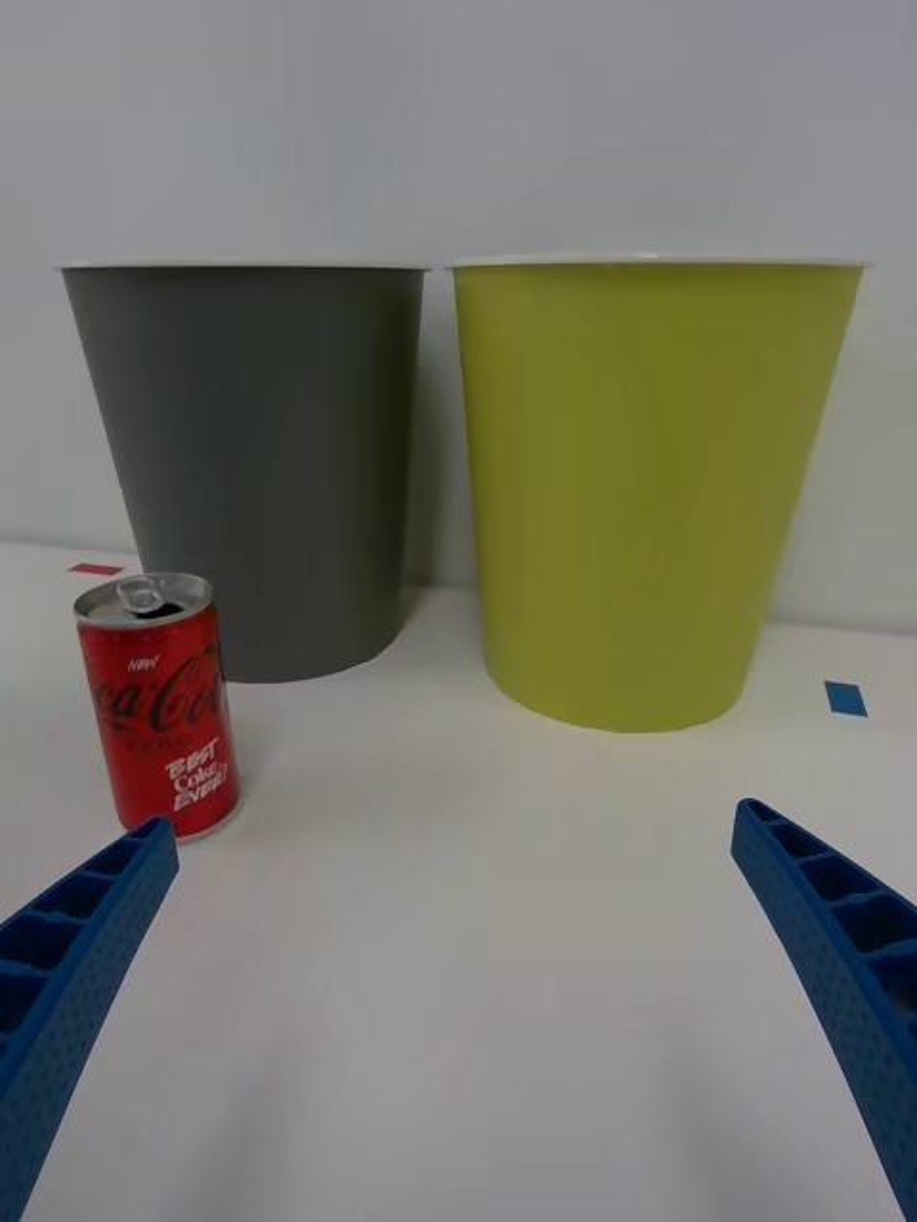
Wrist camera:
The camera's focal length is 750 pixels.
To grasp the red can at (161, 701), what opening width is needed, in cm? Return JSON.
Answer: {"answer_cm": 4.9}
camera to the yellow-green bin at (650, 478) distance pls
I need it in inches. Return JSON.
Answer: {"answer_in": 13.1}
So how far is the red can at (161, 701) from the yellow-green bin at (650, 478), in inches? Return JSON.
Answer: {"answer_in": 8.8}
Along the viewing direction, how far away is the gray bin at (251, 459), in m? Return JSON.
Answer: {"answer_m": 0.381}
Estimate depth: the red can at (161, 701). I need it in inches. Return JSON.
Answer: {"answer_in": 11.2}
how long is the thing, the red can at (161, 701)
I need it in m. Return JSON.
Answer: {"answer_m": 0.112}
